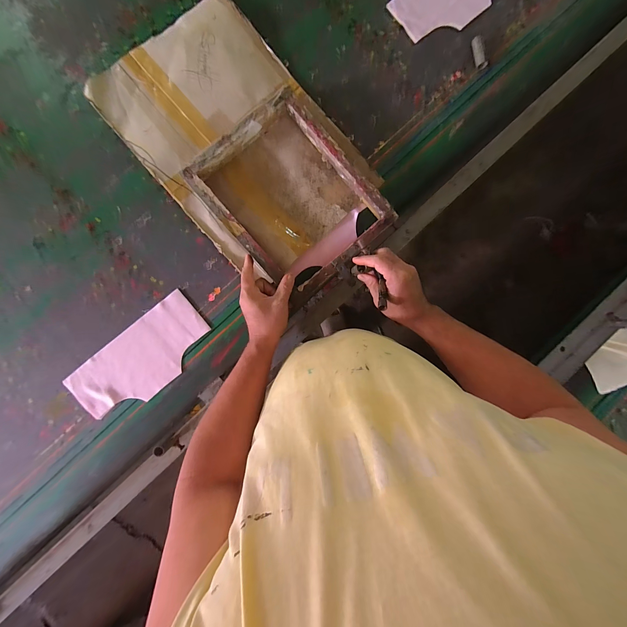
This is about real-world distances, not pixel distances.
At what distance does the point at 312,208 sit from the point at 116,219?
39.6cm

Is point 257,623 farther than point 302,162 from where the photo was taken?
No

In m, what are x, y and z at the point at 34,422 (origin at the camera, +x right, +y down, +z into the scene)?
(-0.558, 0.219, 0.547)

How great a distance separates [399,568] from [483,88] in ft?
2.750

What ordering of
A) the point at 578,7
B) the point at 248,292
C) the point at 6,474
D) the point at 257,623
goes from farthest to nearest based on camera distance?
the point at 578,7 > the point at 6,474 > the point at 248,292 > the point at 257,623

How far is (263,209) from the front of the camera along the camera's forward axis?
55.2 cm

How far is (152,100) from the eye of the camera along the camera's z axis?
21.60 inches

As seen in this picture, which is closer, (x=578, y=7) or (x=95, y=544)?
(x=578, y=7)

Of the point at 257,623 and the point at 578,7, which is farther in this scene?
the point at 578,7

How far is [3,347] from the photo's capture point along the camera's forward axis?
1.747ft

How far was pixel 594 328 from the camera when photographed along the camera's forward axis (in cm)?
56.8

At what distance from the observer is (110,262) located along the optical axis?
54.7cm

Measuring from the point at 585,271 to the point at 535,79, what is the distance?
54.69 inches

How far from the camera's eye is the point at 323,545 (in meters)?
0.197

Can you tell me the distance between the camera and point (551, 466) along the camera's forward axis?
20.5 cm

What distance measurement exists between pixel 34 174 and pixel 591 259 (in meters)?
2.225

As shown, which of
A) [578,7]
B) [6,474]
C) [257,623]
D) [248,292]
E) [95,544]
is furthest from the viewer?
[95,544]

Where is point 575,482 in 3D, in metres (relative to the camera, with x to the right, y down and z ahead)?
(0.186, 0.120, 0.194)

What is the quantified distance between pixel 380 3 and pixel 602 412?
0.975m

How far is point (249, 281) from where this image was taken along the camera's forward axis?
0.495 meters

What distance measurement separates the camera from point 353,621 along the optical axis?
0.528ft

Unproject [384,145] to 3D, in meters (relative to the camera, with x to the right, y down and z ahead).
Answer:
(0.148, -0.351, 0.571)

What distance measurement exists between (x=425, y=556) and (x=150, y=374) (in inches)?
21.31
